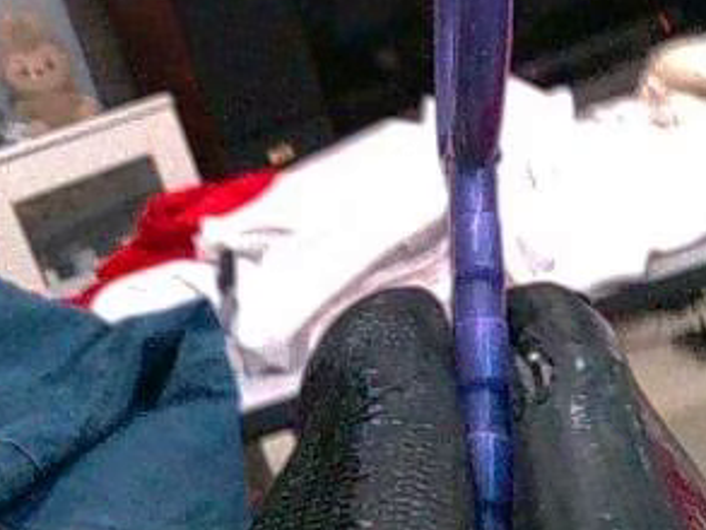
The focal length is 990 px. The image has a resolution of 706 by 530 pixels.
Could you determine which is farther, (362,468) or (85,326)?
(85,326)

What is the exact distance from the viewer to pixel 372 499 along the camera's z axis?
0.06m

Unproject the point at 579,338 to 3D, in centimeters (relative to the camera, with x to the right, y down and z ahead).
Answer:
(1.8, 0.6, 7.9)

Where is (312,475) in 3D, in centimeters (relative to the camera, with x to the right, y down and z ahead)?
(-0.3, 1.5, 6.9)

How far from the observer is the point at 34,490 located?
53.4 cm

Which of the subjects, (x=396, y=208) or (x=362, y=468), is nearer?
(x=362, y=468)

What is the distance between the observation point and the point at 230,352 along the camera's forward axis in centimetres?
60.5

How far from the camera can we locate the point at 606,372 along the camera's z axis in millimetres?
74

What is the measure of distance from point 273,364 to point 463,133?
0.50m

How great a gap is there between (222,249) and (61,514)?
234 millimetres

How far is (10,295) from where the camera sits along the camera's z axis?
0.71 m

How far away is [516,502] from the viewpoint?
0.07 m

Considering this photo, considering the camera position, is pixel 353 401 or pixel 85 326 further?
pixel 85 326

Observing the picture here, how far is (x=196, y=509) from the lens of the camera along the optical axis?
52.1 cm

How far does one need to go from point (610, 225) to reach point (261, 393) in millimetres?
230

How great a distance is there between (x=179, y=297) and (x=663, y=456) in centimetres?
62.4

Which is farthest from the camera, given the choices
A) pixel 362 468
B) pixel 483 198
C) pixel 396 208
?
pixel 396 208

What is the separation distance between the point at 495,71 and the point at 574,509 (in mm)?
43

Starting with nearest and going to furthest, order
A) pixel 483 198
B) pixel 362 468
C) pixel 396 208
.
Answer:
pixel 362 468
pixel 483 198
pixel 396 208

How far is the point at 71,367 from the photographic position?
0.64 m

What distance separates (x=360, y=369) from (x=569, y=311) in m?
0.02

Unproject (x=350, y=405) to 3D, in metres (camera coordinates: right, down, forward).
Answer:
(0.000, 0.011, 0.073)

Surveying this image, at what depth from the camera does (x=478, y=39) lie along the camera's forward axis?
0.09 m
